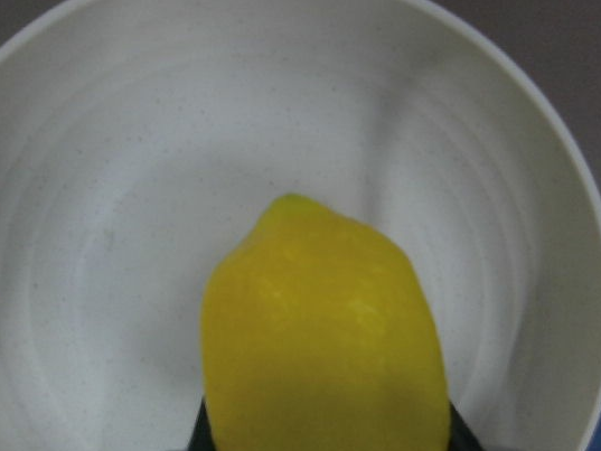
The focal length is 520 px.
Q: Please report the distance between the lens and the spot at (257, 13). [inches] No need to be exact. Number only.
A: 5
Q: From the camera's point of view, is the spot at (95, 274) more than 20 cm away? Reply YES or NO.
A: NO.
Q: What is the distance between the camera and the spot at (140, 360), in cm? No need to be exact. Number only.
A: 17
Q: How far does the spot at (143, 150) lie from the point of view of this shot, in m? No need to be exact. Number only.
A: 0.15
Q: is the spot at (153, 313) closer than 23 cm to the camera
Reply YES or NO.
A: YES.
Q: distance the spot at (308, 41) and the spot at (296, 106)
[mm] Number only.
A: 18
